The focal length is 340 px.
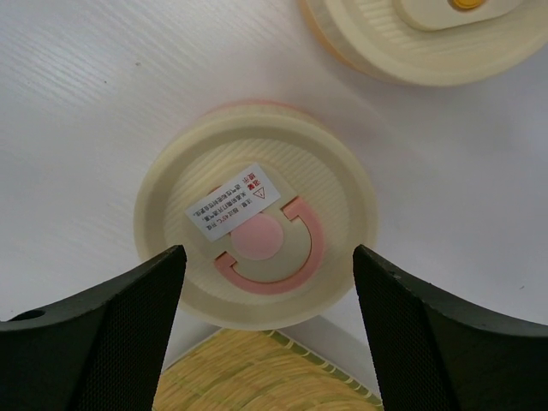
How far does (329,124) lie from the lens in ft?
0.66

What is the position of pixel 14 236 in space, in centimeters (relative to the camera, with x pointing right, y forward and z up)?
(-17.0, 21.8, -1.9)

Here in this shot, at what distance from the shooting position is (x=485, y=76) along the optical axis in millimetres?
137

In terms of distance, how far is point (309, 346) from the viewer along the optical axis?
27.7 centimetres

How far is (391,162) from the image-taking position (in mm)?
215

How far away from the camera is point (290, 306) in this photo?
7.04 inches

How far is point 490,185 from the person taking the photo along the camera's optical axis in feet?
0.74

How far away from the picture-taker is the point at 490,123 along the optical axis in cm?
20.8

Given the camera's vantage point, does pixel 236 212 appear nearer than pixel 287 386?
Yes

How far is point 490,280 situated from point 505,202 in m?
0.07

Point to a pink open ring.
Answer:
[295,258]

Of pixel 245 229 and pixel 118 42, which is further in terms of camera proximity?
pixel 118 42

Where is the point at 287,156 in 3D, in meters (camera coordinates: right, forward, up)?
(0.006, 0.148, 0.023)

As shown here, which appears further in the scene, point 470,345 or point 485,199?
point 485,199

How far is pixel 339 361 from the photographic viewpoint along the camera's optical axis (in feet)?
0.94

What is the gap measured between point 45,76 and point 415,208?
0.24 m

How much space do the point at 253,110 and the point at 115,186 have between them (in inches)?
4.67

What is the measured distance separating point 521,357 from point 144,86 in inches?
7.72
